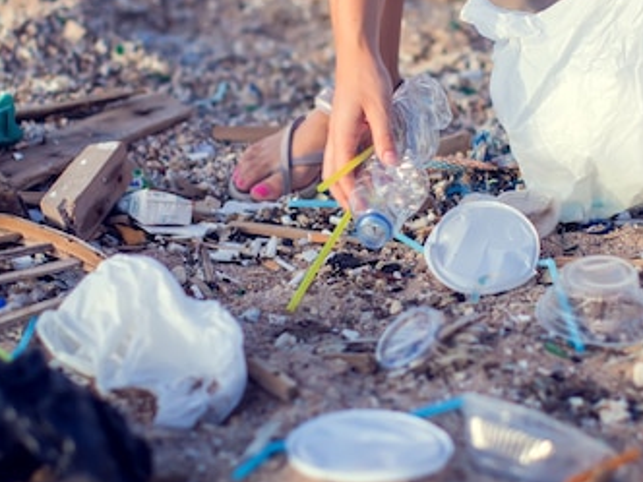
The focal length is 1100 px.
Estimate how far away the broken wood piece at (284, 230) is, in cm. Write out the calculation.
Opposite edges: (227, 223), (327, 238)
True size ≈ 25.6 cm
Apparent size = √((327 − 227)² + (238 − 223)²) = 101 px
Distance from the camera = focal length × true size / apparent size = 1100 × 25.6 / 101 = 278.8 cm
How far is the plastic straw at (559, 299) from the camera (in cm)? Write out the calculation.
Opposite edges: (547, 258), (581, 352)
True size ≈ 20.7 cm
Apparent size = √((581 − 547)² + (352 − 258)²) = 100 px
Distance from the camera = focal length × true size / apparent size = 1100 × 20.7 / 100 = 227.7 cm
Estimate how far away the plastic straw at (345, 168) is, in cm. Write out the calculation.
Opposite edges: (317, 192), (372, 148)
True size ≈ 15.8 cm
Apparent size = √((372 − 317)² + (192 − 148)²) = 70 px
Distance from the camera = focal length × true size / apparent size = 1100 × 15.8 / 70 = 248.3 cm
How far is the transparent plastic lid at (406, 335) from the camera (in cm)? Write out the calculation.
Opposite edges: (382, 368), (439, 310)
True size ≈ 16.3 cm
Apparent size = √((439 − 382)² + (368 − 310)²) = 81 px
Distance from the camera = focal length × true size / apparent size = 1100 × 16.3 / 81 = 221.4 cm
